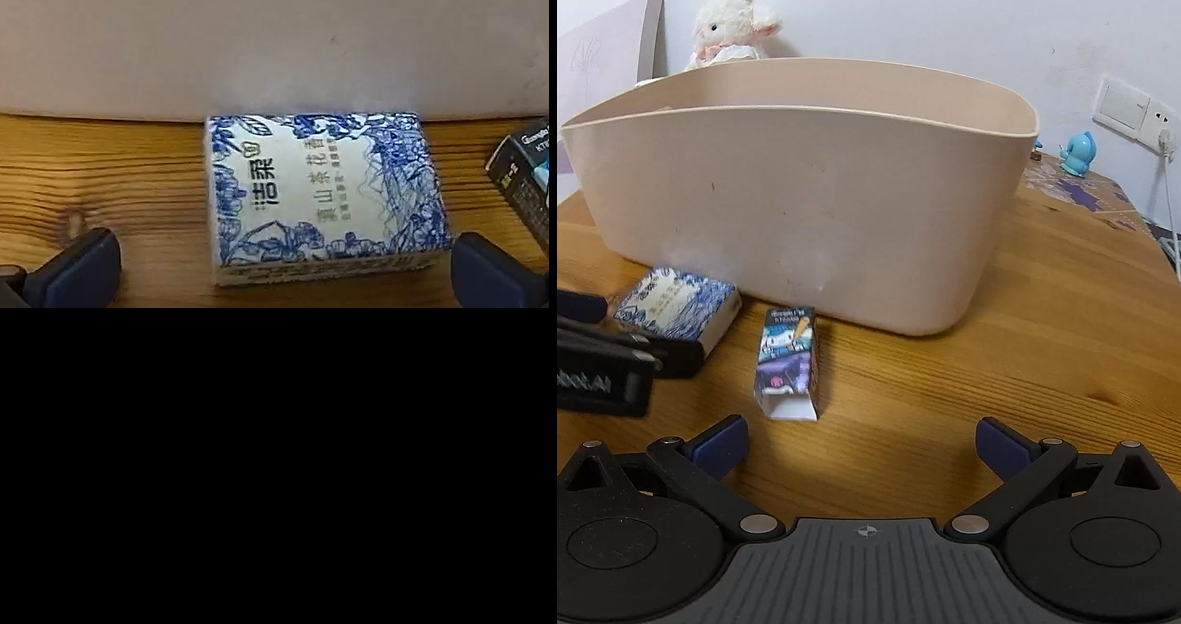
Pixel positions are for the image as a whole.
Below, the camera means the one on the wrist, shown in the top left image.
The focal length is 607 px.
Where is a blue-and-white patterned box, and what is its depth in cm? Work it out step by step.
Location: (326, 198)
Edge pixels: (207, 202), (439, 186)
Size in pixels = sqrt((439 - 207)**2 + (202 - 186)**2) = 233 px
True size ~ 6.2 cm
Depth = focal length * true size / size in pixels = 607 * 6.2 / 233 = 16.2 cm
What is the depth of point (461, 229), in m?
0.175
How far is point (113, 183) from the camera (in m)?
0.175
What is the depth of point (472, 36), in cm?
15.4
